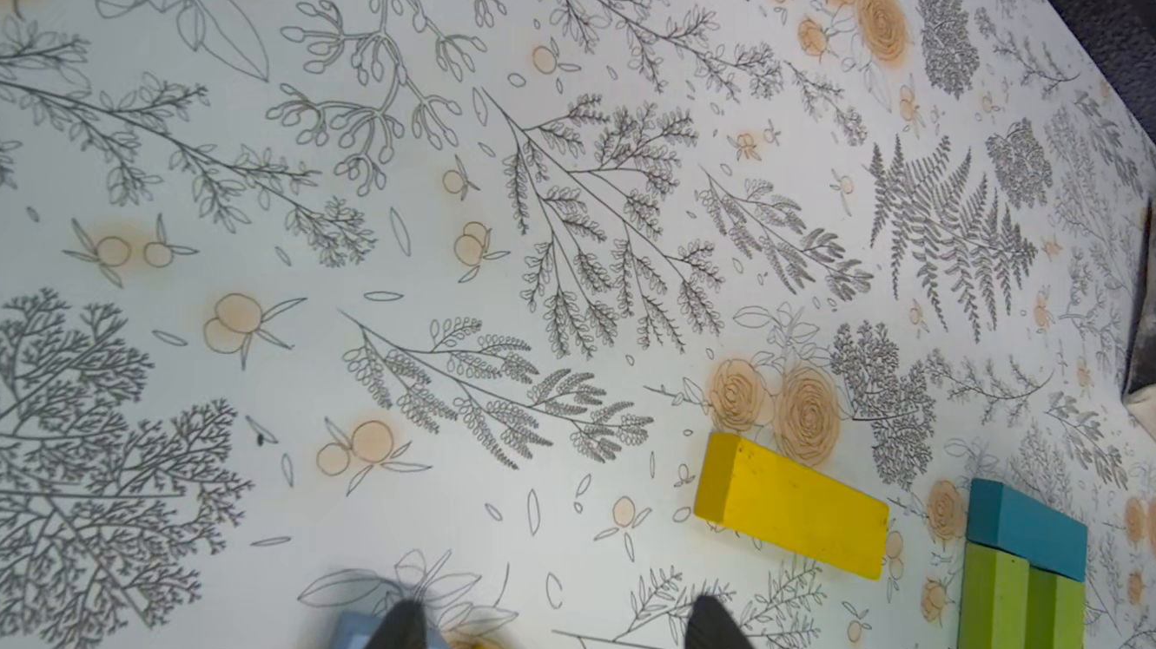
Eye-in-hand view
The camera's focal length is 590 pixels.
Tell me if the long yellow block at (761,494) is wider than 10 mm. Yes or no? Yes.
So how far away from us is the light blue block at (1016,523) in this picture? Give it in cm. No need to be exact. ~29 cm.
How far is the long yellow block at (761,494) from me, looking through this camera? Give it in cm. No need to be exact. ~21 cm.
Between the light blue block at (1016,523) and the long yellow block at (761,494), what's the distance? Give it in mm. ~178 mm.
